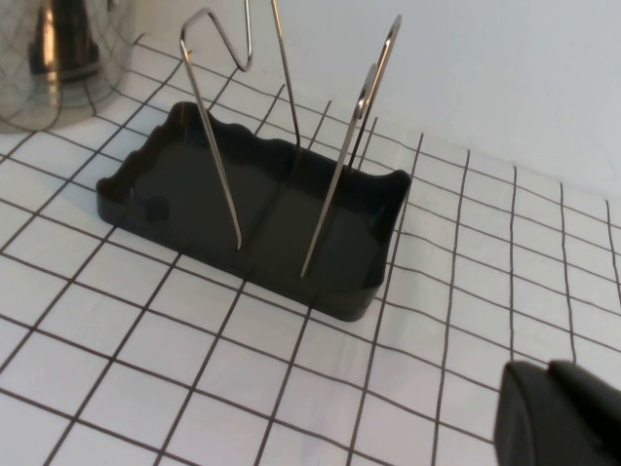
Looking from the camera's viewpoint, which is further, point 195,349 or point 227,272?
point 227,272

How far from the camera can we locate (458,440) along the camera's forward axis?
14.22 inches

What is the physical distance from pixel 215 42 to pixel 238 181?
17.9 cm

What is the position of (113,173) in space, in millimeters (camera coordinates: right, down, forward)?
(-147, -45, 445)

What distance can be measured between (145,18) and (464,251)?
369 millimetres

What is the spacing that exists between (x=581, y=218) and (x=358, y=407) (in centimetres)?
31.9

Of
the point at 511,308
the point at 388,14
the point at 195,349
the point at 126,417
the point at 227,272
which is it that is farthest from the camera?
the point at 388,14

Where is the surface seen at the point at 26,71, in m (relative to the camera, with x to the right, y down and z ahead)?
(-0.194, -0.110, 0.410)

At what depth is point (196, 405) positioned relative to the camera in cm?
33.3

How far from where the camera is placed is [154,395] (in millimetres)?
331

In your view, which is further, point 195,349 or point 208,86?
point 208,86

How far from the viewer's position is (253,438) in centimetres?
32.8

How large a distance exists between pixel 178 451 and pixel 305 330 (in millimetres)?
113

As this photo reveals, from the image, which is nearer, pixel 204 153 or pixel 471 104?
pixel 204 153

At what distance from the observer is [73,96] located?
0.45 metres

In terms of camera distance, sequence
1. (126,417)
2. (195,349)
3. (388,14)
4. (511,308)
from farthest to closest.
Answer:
1. (388,14)
2. (511,308)
3. (195,349)
4. (126,417)

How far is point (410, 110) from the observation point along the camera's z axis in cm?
57.0

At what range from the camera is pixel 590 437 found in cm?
8.7

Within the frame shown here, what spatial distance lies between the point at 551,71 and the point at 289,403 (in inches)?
14.43

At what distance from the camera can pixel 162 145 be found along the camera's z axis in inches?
18.50

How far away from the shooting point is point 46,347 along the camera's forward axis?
334 mm

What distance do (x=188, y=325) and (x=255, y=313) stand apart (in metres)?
0.04

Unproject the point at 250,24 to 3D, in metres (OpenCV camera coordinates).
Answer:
(-0.056, -0.192, 0.554)
